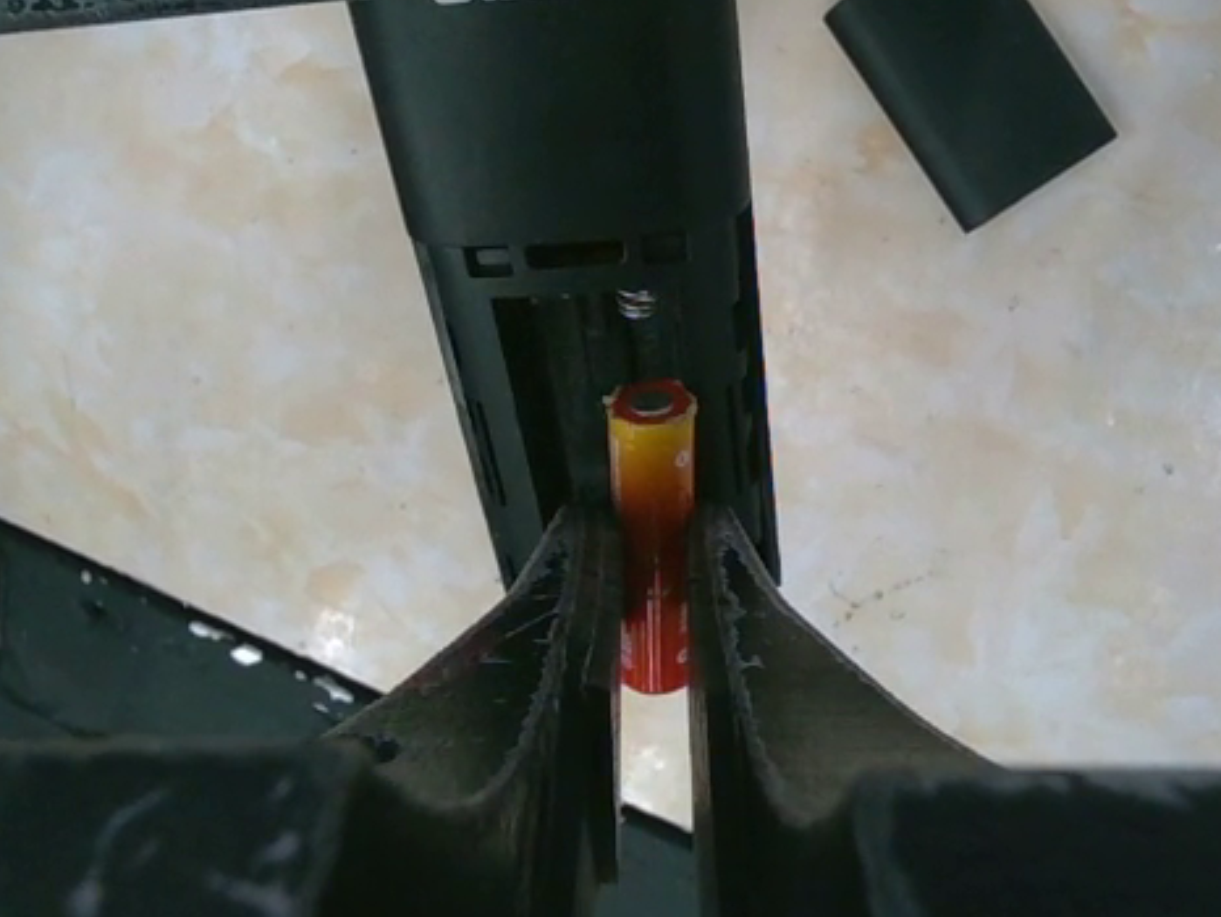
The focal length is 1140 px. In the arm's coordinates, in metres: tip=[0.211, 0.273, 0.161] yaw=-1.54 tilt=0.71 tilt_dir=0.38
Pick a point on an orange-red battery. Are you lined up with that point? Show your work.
Orange-red battery: pixel (648, 410)
Going straight down, the gripper lands at: (827, 327)
Error right in the picture ~ 0.003 m
Error up in the picture ~ 0.018 m, after correcting for the viewing angle (in raw pixels, the point is below the landing spot)
Picture right, in the arm's axes = (cos(yaw), sin(yaw)) = (cos(-1.54), sin(-1.54)) = (0.031, -1.000)
Picture up, in the arm's axes = (-sin(yaw), cos(yaw)) = (1.000, 0.031)
Move = error right * picture right + error up * picture up = 0.003 * (0.031, -1.000) + 0.018 * (1.000, 0.031) = (0.018, -0.002) m
New position = tip + move = (0.211, 0.273) + (0.018, -0.002) = (0.229, 0.271) m
Length of the move = sqrt(0.018**2 + (-0.002)**2) = 0.018 m
Lined up (within 0.02 m)? 0.018 < 0.02, so yes
